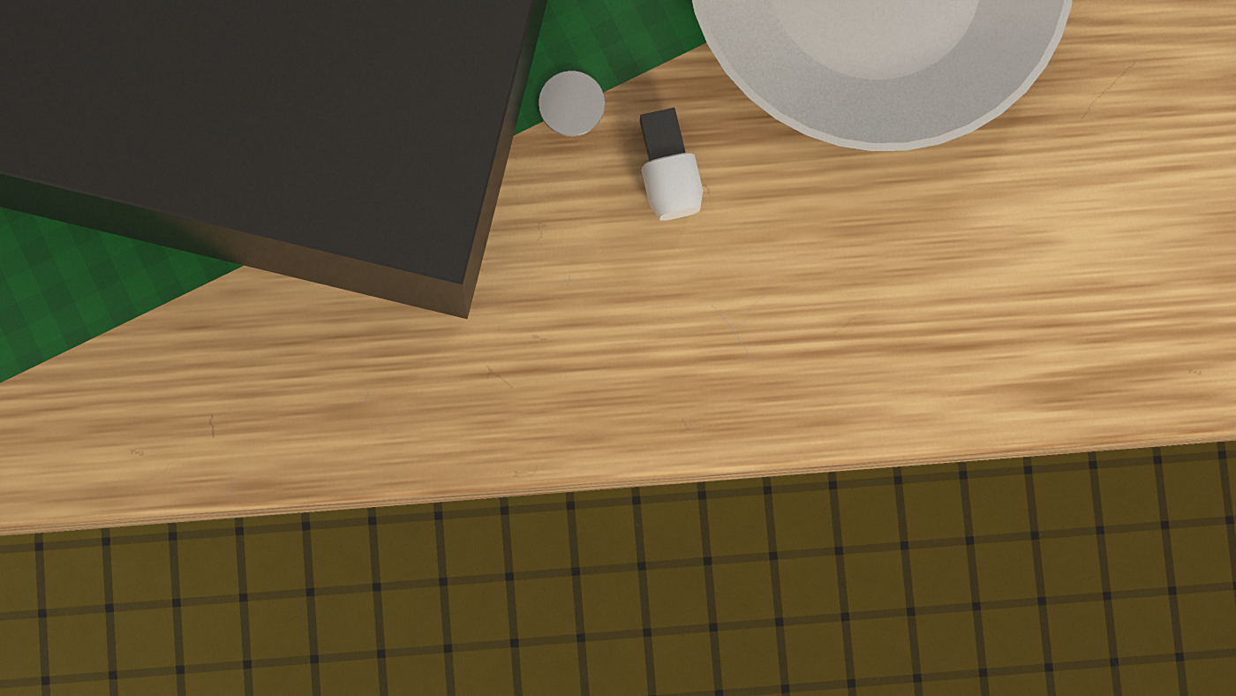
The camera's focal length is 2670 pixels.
how long the plug seen at 669,168 is?
=> 40 mm
Is the coin seen at 571,103 small enough across to fit a 10 mm opening? Write 1 for yes and 0 for no.
=> 0
What width must the gripper clear to close on the plug seen at 669,168?
=> 20 mm
Checking: how far is the coin seen at 571,103 from my camera right now?
=> 983 mm
I'm wondering how far the plug seen at 669,168 is from the coin seen at 571,103.
=> 48 mm
